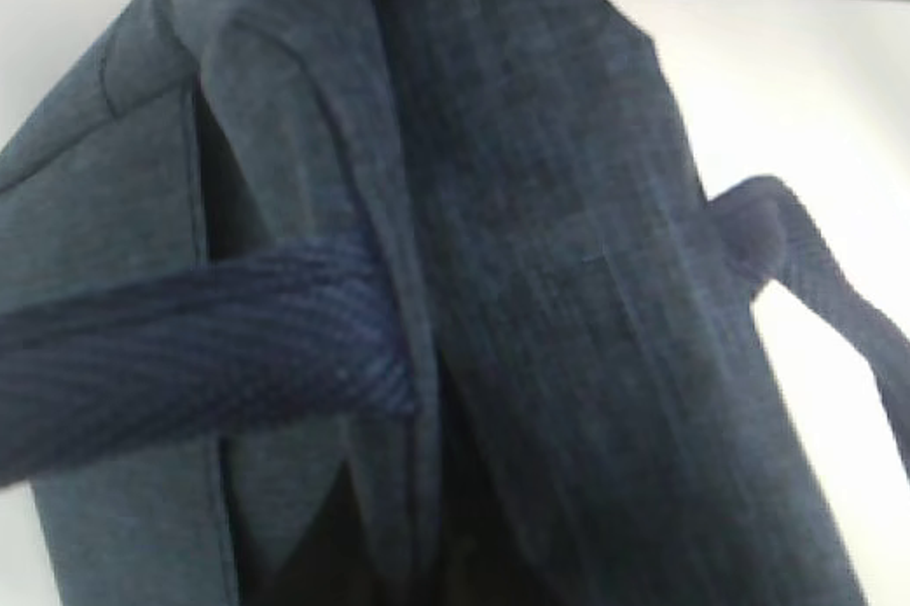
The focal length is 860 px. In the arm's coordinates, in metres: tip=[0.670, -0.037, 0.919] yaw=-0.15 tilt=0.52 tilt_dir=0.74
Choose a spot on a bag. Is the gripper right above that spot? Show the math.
Bag: pixel (519, 592)
Spot straight below the gripper: (226, 410)
Gap right in the picture ≈ -0.002 m
Gap up in the picture ≈ 0.002 m
Picture right, in the arm's axes = (cos(yaw), sin(yaw)) = (cos(-0.15), sin(-0.15)) = (0.989, -0.149)
Picture up, in the arm's axes = (-sin(yaw), cos(yaw)) = (0.149, 0.989)
Move = gap right × picture right + gap up × picture up = -0.002 × (0.989, -0.149) + 0.002 × (0.149, 0.989) = (-0.002, 0.002) m
Target = tip + move = (0.670, -0.037) + (-0.002, 0.002) = (0.668, -0.035) m
Length of the move = √((-0.002)² + 0.002²) = 0.003 m
Lined up (within 0.02 m)? 0.003 < 0.02, so yes
